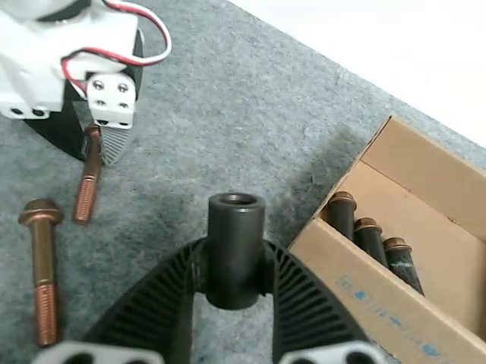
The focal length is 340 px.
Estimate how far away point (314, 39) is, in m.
0.401
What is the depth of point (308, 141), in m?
0.297
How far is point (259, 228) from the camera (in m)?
0.115
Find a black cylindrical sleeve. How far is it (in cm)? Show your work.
Location: (236, 220)
Edge pixels: (234, 309), (238, 192)
Apparent span = √((238 − 234)² + (309 − 192)²) = 117 px
Real span ≈ 4.0 cm
Distance from the camera = focal length × real span / apparent span = 340 × 4.0 / 117 = 11.6 cm
